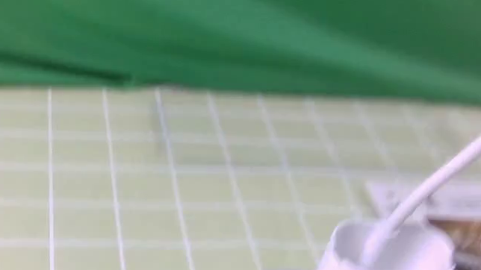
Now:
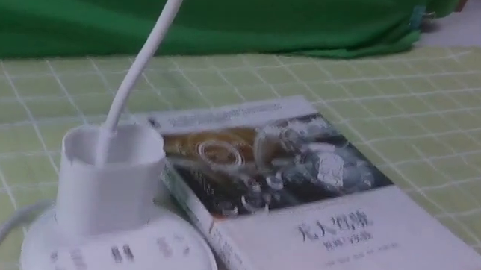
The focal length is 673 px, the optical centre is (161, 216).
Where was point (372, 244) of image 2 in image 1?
out of view
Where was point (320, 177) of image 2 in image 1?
out of view
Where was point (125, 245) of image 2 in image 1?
out of view
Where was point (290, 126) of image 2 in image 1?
out of view
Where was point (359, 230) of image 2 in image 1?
out of view
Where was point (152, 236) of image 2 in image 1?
out of view
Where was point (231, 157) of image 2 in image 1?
out of view
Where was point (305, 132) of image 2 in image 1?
out of view
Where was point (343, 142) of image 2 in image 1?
out of view
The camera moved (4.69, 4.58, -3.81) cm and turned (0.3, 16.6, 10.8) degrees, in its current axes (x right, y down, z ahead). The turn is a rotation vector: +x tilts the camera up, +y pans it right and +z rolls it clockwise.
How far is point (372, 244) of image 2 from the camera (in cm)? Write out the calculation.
Match in image 1: out of view, so can't triangulate
Depth by eye ≈ 52.5 cm
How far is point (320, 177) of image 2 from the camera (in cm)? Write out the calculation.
Match in image 1: out of view, so can't triangulate
Depth by eye ≈ 58.0 cm
